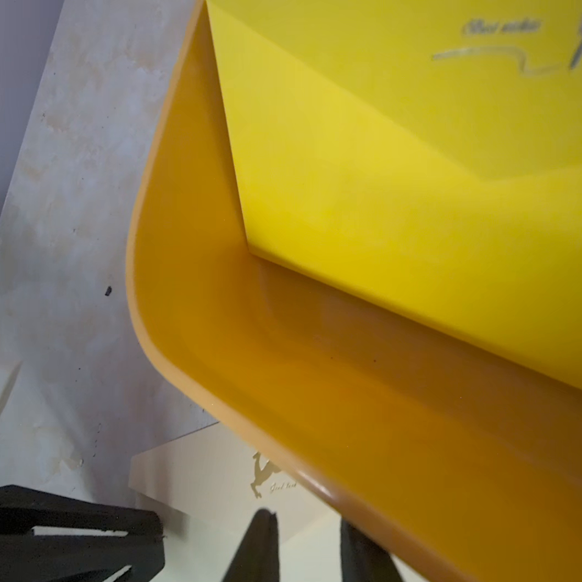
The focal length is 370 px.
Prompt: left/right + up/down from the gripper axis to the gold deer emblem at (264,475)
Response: You'd move 2.3 cm to the left and 5.7 cm down.

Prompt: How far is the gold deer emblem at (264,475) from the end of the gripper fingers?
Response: Estimated at 9.0 cm.

